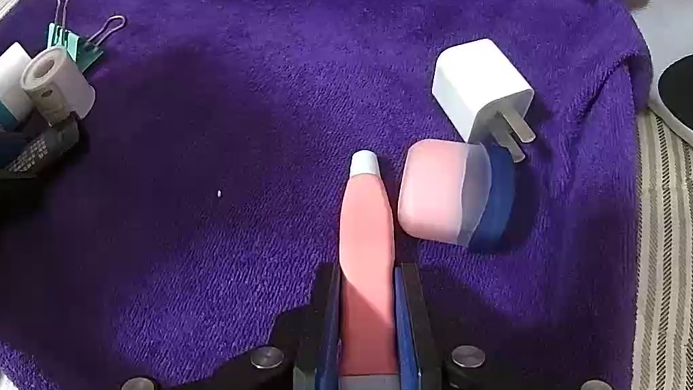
**Is the white charger plug too wide for gripper fingers that max out at 80 millimetres?**
No.

**Would the white charger plug have to shift to the right or to the left to be centred horizontally in the shot?**
Left.

